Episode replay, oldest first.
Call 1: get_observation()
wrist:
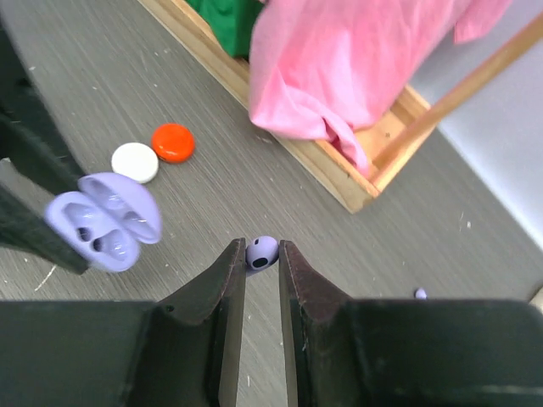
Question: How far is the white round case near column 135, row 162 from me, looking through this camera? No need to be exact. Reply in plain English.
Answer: 363 mm from the camera.

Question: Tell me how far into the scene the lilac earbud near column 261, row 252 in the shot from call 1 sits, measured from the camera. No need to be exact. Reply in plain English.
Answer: It's roughly 136 mm from the lens.

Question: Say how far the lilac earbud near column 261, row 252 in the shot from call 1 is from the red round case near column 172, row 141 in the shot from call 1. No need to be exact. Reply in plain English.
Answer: I get 289 mm.

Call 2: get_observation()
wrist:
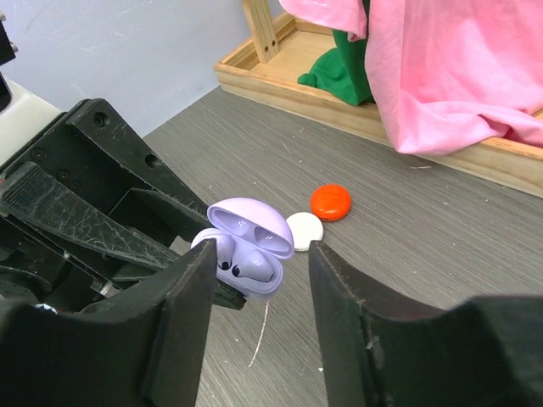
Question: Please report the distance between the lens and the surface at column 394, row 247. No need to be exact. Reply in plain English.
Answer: Looks like 364 mm.

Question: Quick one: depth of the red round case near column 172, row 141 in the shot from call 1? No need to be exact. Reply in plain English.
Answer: 387 mm from the camera.

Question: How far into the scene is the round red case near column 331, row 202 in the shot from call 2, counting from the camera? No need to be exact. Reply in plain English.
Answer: Depth: 398 mm.

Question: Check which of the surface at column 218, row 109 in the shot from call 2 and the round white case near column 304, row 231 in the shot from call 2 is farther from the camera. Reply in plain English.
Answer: The surface at column 218, row 109 in the shot from call 2 is the more distant one.

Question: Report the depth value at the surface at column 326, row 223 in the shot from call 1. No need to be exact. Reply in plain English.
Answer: Looks like 439 mm.

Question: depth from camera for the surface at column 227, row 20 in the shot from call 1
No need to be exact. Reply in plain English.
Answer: Roughly 516 mm.

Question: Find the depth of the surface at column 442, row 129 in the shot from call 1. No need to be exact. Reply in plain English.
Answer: I'd estimate 617 mm.

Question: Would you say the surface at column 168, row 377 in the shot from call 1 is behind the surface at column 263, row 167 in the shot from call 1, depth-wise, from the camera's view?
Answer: Nope.

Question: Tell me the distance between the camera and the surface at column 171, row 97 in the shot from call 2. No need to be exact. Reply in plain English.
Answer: It's roughly 678 mm from the lens.

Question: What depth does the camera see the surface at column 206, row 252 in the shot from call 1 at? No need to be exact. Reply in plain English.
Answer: Around 370 mm.

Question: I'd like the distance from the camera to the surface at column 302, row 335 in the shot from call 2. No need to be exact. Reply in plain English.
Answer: 333 mm from the camera.

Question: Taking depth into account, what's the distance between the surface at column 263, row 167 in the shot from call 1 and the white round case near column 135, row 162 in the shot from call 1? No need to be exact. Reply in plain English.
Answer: That's roughly 159 mm.

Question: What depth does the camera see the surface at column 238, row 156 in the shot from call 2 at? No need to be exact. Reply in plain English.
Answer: Somewhere near 522 mm.

